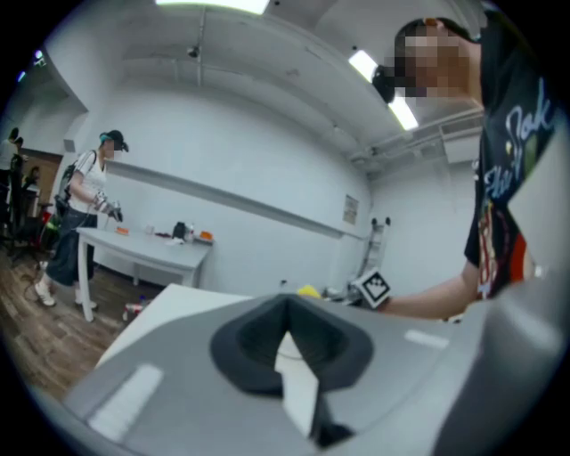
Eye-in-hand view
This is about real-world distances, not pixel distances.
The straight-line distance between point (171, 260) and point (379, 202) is 3.6 m.
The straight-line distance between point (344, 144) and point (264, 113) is 1.6 m.
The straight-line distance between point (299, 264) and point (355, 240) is 1.5 m.
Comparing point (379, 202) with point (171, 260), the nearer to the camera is point (171, 260).
